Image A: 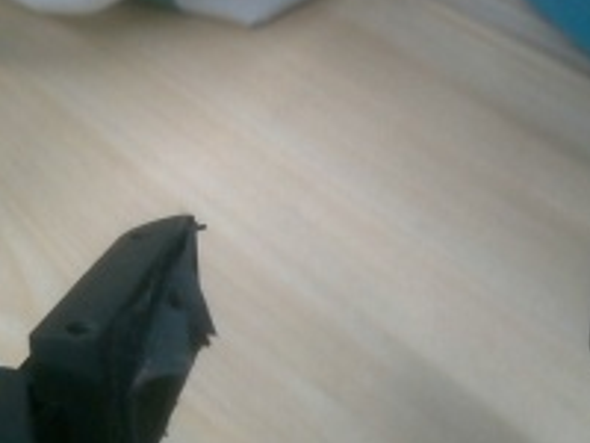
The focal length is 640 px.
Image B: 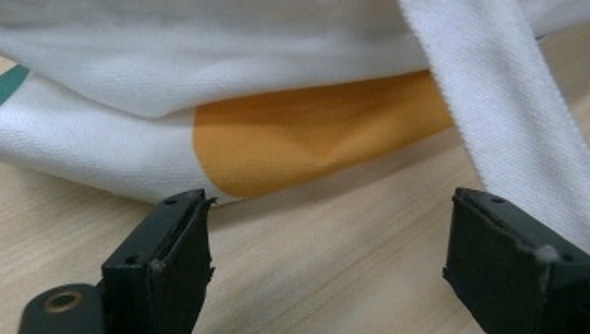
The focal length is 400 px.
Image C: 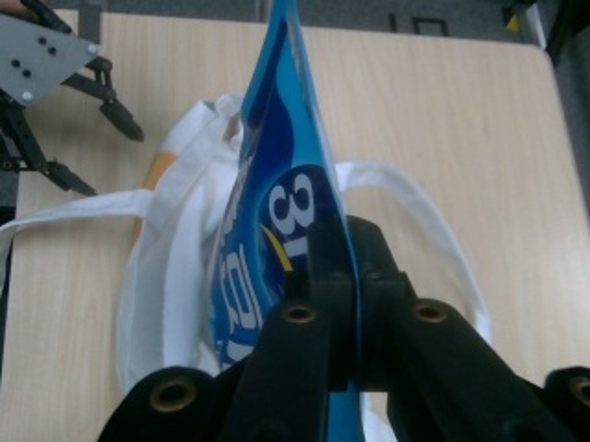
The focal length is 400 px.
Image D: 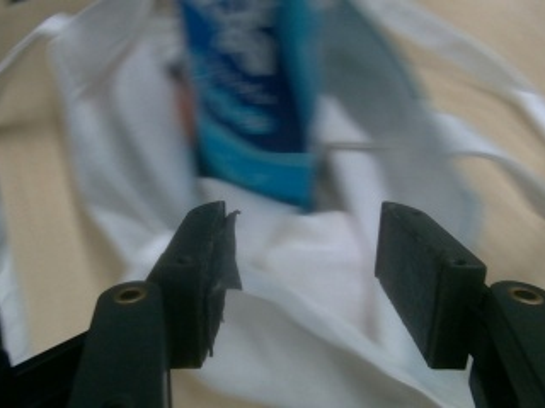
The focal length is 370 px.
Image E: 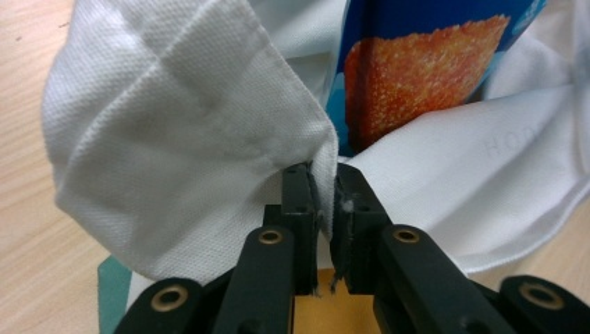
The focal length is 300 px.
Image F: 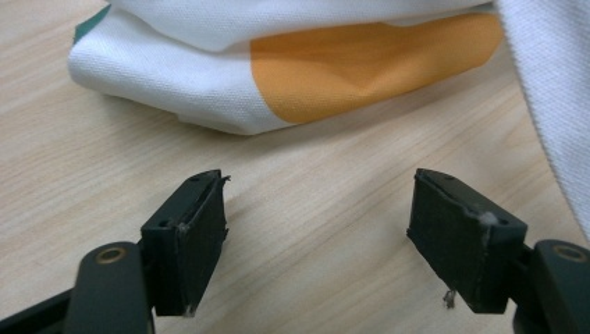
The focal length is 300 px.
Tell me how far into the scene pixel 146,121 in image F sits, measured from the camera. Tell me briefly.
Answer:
0.127 m from the camera.
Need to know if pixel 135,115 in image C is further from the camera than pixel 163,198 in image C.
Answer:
Yes
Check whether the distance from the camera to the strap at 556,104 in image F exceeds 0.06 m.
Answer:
Yes
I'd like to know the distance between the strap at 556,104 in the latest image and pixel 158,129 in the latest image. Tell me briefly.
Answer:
Around 0.134 m.
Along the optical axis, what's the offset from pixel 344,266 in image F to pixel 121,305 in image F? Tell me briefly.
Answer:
Looks like -0.059 m.
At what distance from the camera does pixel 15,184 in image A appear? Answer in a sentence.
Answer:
I'd estimate 0.188 m.
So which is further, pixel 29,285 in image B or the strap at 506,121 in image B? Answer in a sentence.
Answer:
I think pixel 29,285 in image B.
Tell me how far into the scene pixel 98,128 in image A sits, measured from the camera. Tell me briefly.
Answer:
About 0.195 m.
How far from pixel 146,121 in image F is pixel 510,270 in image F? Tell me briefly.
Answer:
Somewhere around 0.132 m.
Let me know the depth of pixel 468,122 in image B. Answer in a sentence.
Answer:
It's 0.097 m away.
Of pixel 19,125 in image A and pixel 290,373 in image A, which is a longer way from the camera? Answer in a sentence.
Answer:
It would be pixel 19,125 in image A.
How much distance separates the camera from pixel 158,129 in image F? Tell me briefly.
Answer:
Approximately 0.126 m.
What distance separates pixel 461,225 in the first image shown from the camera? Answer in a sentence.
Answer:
I'd estimate 0.165 m.
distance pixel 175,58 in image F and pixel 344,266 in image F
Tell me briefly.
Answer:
Just about 0.095 m.
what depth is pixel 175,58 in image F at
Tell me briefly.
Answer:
Looks like 0.105 m.
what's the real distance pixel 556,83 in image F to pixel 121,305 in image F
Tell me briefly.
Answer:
0.111 m
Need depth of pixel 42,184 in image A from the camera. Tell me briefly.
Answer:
0.187 m from the camera.
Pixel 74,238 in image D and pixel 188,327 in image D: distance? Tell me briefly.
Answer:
Just about 0.195 m.
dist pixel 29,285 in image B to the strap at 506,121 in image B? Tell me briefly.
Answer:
Around 0.147 m, point to point.
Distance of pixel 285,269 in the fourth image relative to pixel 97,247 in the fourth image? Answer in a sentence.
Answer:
It's about 0.118 m.
